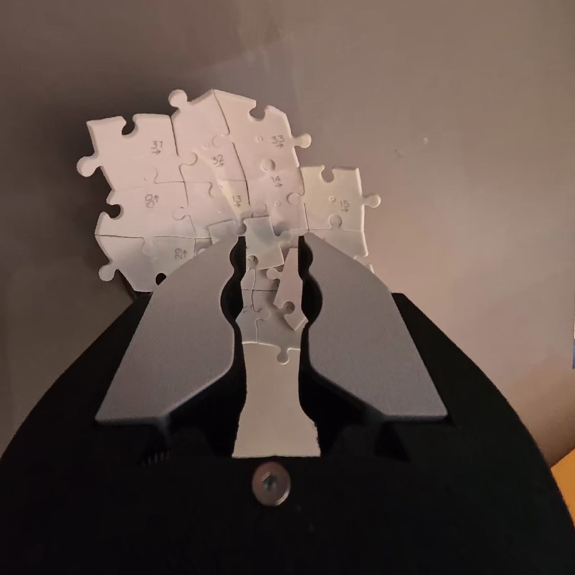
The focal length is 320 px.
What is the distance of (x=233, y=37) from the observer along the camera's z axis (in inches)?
5.04

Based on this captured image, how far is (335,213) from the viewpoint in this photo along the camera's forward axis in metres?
0.14

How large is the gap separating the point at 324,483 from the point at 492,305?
23.0cm

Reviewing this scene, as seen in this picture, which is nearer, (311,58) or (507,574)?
(507,574)

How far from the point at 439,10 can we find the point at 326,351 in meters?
0.19

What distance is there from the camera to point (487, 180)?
204 mm

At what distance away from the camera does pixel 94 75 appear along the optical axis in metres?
0.11

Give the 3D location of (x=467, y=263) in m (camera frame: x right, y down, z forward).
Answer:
(0.117, -0.017, 0.216)

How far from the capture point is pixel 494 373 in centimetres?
25.5

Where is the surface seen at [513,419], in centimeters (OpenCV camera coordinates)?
(4.4, 2.5, 6.7)

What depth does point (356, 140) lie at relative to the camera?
0.534 ft

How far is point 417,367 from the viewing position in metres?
0.08

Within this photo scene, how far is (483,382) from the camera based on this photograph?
2.90 inches

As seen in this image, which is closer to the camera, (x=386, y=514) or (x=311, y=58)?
(x=386, y=514)

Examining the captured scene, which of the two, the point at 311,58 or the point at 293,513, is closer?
the point at 293,513

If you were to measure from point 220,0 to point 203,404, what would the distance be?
153 millimetres

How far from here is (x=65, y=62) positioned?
109 mm

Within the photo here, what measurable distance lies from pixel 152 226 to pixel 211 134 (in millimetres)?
42

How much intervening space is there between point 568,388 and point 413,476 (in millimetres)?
336

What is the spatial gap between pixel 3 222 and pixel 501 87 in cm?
26.5

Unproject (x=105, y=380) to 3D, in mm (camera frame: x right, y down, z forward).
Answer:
(-40, 20, 71)
